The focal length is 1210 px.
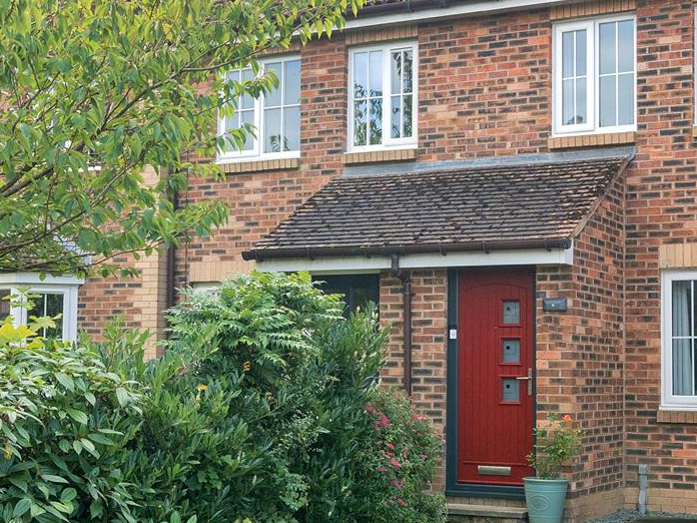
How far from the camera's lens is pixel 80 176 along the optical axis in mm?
8318

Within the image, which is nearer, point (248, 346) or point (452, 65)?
point (248, 346)

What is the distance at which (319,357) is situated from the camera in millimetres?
10211

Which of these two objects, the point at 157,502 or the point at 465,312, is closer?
the point at 157,502

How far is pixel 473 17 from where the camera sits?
14260 mm

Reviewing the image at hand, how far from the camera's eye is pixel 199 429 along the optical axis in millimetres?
8302

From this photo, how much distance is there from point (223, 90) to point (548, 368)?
15.1ft

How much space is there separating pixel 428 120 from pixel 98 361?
7.29m

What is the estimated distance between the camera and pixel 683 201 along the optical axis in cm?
1291

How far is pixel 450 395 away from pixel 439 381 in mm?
188

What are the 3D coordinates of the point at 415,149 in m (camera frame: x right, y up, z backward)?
(0.81, 1.34, -14.58)

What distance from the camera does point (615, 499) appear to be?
1287cm

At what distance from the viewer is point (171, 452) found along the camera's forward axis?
8188 mm

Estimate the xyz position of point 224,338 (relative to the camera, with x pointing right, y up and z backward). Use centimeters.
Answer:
(-96, -60, -948)

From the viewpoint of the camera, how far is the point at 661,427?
1296cm

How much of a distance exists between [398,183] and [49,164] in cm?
670

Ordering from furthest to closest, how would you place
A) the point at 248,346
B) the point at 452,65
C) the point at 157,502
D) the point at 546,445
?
the point at 452,65 > the point at 546,445 > the point at 248,346 > the point at 157,502

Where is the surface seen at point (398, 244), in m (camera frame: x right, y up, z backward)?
(0.52, 0.17, -12.54)

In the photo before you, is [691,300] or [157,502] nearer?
[157,502]

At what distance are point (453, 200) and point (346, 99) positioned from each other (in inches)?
100

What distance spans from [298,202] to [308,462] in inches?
237

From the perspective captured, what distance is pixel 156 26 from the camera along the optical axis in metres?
8.52

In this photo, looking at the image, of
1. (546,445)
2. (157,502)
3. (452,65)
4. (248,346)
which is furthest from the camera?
(452,65)
